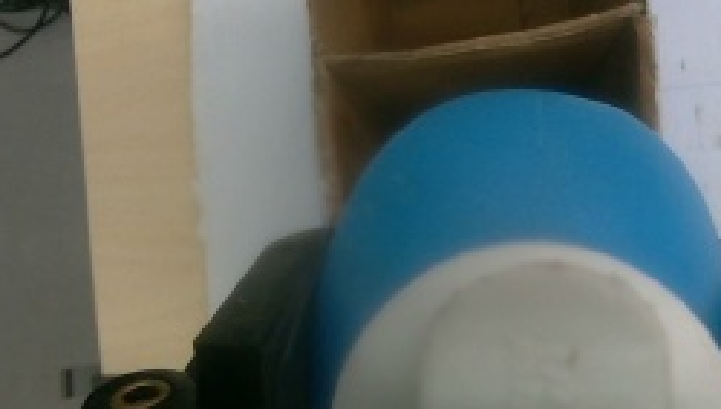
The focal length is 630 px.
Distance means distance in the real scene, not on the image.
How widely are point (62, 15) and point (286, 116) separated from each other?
3.342 feet

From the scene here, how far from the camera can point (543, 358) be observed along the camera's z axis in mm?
56

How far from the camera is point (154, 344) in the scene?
40.9 cm

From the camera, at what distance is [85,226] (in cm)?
120.0

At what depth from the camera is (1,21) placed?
1.256 m

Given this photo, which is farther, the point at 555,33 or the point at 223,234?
the point at 223,234

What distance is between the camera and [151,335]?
41.0 cm

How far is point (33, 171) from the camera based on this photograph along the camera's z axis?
48.55 inches

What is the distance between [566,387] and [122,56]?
41.7cm

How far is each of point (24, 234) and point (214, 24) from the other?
101.0 centimetres

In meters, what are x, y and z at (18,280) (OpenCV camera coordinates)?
(-0.627, 0.144, 1.238)

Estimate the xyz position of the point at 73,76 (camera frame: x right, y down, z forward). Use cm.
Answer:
(-51.0, -22.9, 120.7)

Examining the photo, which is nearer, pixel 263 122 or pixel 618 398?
pixel 618 398

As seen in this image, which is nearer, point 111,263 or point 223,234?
point 223,234

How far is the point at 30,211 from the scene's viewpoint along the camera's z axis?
48.57 inches

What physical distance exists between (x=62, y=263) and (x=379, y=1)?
1.080 meters

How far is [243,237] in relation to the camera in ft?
1.252
